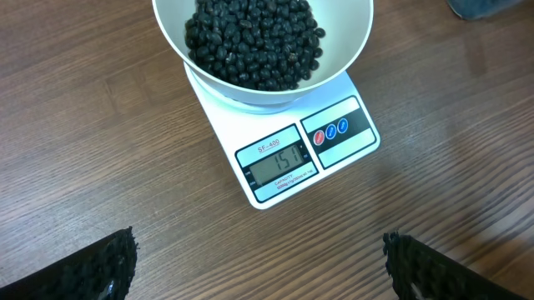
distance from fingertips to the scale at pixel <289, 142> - 17.9 centimeters
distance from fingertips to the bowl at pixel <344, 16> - 22.5 centimeters
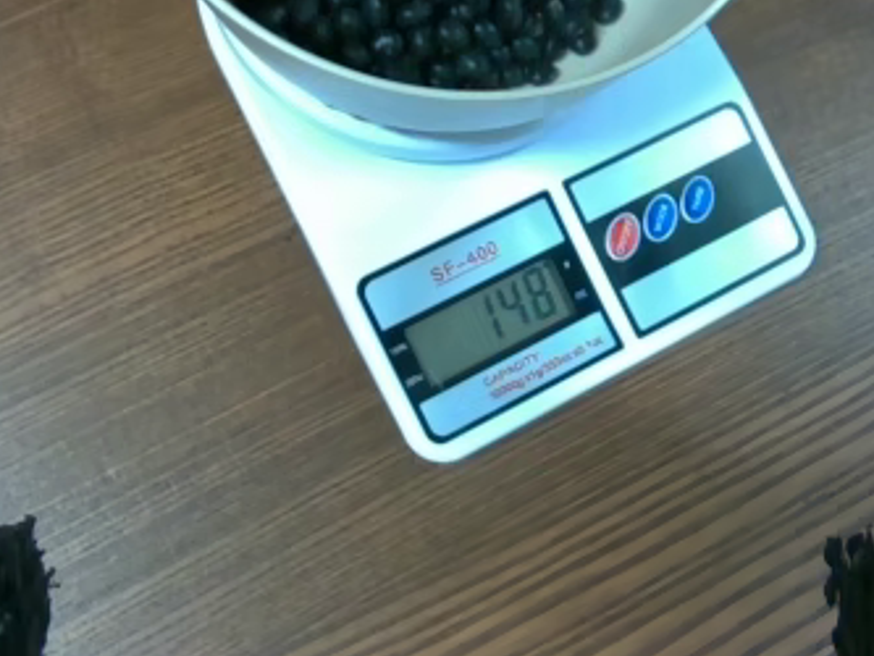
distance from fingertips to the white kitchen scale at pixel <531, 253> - 17.9 centimeters
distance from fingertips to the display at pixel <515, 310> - 17.4 centimeters
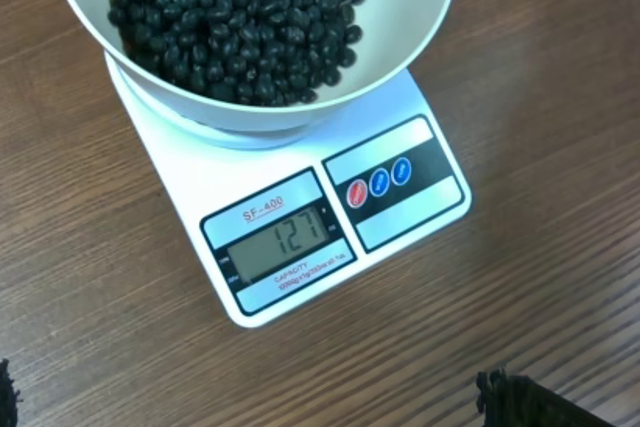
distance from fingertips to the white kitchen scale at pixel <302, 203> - 17.9 centimeters
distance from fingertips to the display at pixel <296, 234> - 17.4 centimeters
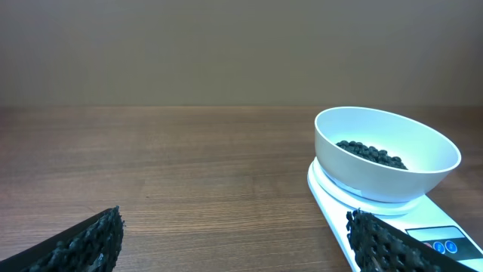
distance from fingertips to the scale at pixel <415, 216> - 30.1 centimeters
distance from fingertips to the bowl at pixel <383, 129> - 36.2 centimeters
